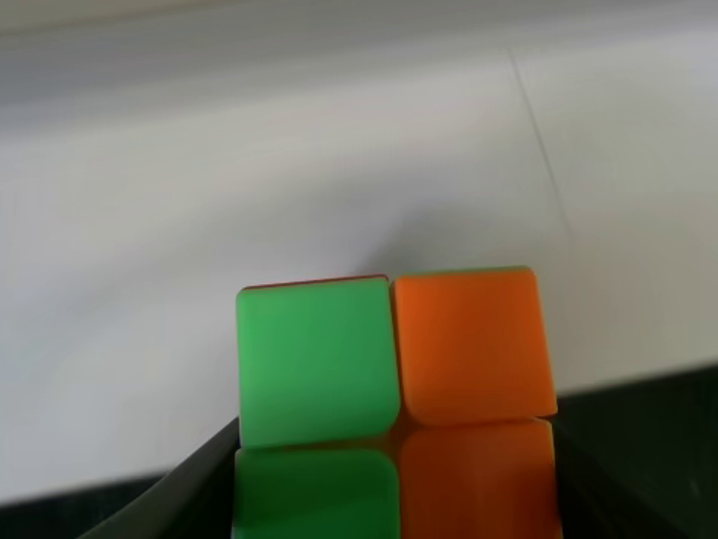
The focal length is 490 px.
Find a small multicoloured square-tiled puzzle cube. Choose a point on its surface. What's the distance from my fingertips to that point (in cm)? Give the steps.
Where the fingertips would meet: pixel (401, 425), depth ≈ 9.9 cm
Small multicoloured square-tiled puzzle cube: pixel (413, 357), depth ≈ 8.2 cm
Forward = object depth - fingertip depth = 8.2 - 9.9 = -1.7 cm
Right of the fingertips ≈ 0.2 cm
Down from the fingertips ≈ -1.7 cm
Distance = √(forward² + right² + down²) = √((-1.7)² + 0.2² + (-1.7)²) = 2.4 cm
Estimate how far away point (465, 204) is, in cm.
20.1
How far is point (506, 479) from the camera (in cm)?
7.7
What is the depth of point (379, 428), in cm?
7.8
